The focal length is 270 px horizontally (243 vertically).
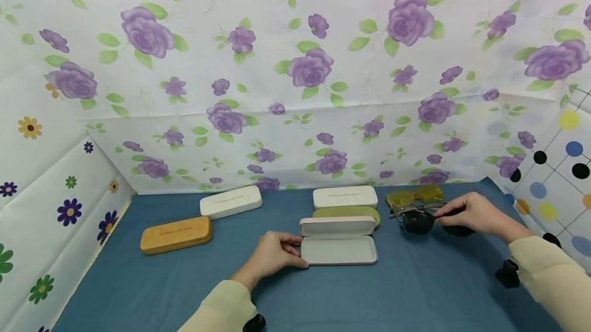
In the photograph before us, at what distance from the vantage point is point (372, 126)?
0.60m

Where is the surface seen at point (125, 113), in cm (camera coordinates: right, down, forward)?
(-35.6, -12.2, 54.9)

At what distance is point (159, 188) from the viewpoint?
2.449 ft

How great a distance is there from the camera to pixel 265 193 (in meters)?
0.75

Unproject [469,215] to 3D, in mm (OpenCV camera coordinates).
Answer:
(333, 104, 518)

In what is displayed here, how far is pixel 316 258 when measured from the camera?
1.940 ft

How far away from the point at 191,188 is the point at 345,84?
0.52 m

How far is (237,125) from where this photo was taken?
58.5 centimetres

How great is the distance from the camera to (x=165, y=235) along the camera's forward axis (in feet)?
2.08

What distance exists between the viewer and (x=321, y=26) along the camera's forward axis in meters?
0.45

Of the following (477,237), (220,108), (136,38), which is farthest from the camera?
(477,237)

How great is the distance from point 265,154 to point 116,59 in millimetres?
354

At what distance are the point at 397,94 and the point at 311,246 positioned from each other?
41.0 centimetres

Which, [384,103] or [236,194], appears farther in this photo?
[236,194]

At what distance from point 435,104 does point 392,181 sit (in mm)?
264

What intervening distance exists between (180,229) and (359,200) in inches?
17.56

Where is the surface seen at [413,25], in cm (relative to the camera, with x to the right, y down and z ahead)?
(20.3, -26.9, 45.4)

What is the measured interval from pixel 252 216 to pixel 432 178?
0.50 m

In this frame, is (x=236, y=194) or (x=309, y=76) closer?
(x=309, y=76)

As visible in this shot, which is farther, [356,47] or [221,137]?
[221,137]

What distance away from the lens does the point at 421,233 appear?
0.57 meters

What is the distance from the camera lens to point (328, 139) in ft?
2.03

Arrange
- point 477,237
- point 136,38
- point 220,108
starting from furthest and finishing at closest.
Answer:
point 477,237 > point 220,108 > point 136,38
